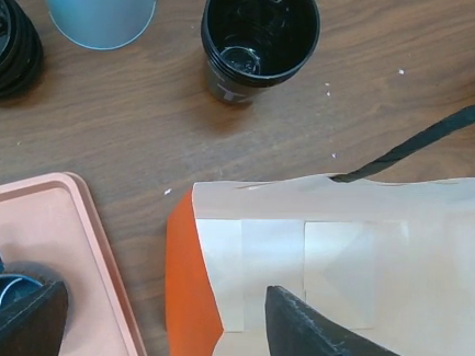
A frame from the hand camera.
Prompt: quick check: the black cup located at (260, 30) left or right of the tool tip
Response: right

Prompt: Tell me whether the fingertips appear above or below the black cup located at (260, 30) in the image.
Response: below

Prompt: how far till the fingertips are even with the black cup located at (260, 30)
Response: 308mm

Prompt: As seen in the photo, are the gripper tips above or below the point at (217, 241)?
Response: below

